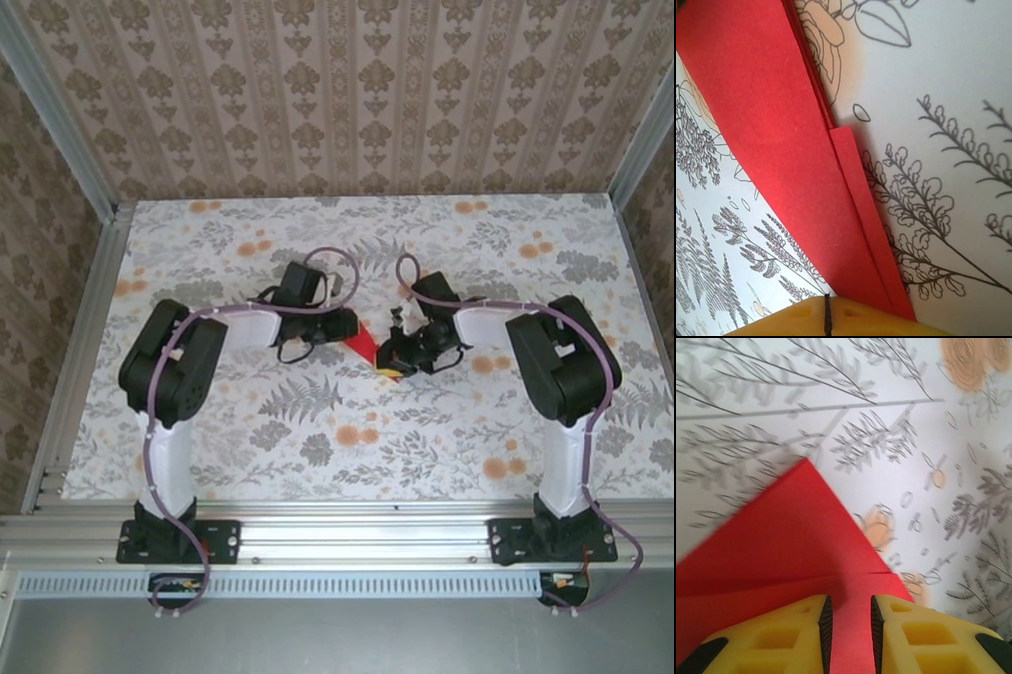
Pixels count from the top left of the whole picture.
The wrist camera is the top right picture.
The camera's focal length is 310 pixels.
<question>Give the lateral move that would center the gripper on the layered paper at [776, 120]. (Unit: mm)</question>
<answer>left by 14</answer>
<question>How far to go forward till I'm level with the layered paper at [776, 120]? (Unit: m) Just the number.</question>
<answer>0.008</answer>
